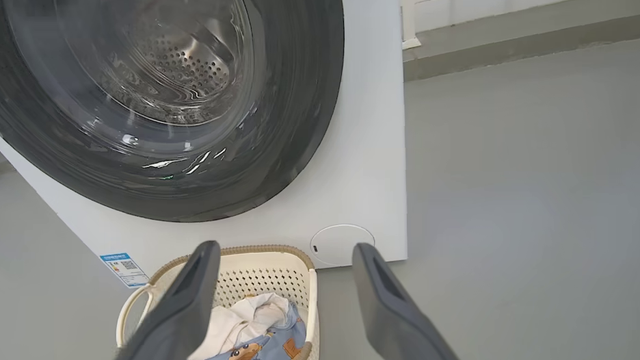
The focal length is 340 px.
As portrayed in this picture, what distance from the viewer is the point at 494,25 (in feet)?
3.861

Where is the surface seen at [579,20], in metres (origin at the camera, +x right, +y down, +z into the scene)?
(0.750, -0.461, 1.068)

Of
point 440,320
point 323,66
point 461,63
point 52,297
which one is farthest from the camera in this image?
point 461,63

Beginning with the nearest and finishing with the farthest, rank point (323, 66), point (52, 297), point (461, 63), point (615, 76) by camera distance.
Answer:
point (323, 66), point (52, 297), point (615, 76), point (461, 63)

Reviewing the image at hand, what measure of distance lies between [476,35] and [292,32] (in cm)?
102.4

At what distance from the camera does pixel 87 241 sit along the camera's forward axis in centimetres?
56.4

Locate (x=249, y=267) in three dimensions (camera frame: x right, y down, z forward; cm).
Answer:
(-11.7, 14.7, 54.7)

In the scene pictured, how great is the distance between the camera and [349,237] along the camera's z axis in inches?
21.55

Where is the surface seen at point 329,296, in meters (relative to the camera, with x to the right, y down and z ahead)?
(0.016, 0.197, 0.572)

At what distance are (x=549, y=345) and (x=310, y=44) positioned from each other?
471 millimetres

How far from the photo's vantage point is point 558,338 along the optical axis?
456 millimetres

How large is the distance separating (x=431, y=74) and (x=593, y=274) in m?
0.769

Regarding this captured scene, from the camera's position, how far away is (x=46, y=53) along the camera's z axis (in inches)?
14.86

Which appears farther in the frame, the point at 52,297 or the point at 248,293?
the point at 52,297

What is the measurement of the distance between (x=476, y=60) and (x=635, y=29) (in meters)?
0.436

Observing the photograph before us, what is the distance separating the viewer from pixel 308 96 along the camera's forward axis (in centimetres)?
35.3

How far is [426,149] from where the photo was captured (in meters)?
0.845

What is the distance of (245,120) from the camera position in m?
0.403

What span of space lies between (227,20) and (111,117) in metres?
0.211

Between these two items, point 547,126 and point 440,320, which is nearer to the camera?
point 440,320

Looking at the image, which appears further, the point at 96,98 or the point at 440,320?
the point at 440,320

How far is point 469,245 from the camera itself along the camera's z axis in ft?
1.971

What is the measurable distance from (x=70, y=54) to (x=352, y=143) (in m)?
0.380
